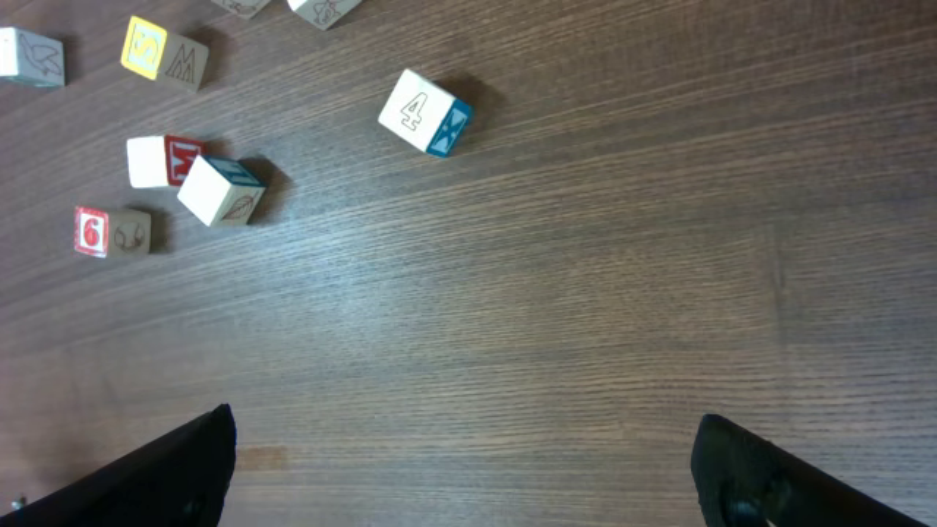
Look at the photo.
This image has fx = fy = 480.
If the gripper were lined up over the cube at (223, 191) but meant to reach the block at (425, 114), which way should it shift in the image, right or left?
Right.
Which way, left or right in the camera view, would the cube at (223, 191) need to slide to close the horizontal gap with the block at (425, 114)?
Right.
